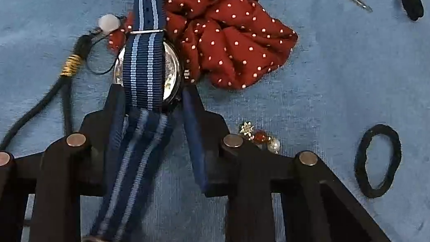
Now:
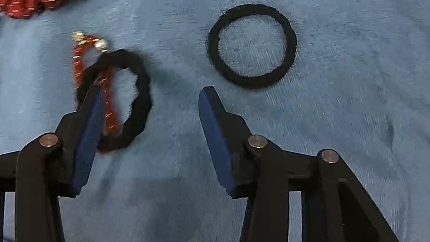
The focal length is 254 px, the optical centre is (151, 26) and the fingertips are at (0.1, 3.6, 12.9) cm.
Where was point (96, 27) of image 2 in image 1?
[269, 122]
